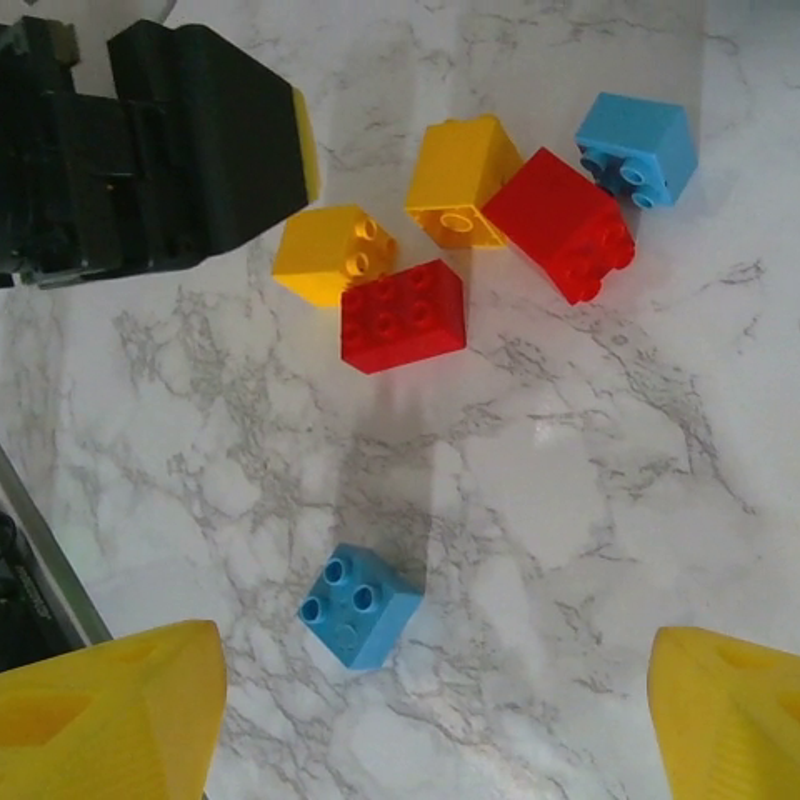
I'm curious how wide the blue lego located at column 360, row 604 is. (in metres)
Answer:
approx. 0.036 metres
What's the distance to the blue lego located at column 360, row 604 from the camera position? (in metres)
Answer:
approx. 0.226 metres
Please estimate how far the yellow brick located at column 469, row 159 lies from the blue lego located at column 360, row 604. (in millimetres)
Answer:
approx. 167 millimetres
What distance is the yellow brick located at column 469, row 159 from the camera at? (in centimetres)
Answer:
approx. 24.7 centimetres
